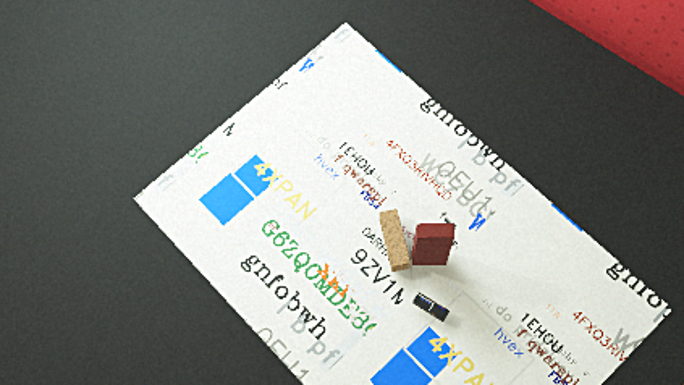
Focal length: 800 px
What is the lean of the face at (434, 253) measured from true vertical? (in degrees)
0
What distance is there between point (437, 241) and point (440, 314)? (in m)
0.117
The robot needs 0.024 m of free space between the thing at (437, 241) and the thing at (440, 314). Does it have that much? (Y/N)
Y
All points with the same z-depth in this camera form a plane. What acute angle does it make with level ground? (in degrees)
22
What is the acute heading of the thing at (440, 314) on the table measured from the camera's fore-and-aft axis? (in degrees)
53
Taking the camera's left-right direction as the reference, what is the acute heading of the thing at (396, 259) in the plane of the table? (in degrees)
78
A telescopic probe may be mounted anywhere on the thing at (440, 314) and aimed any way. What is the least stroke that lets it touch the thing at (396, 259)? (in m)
0.040
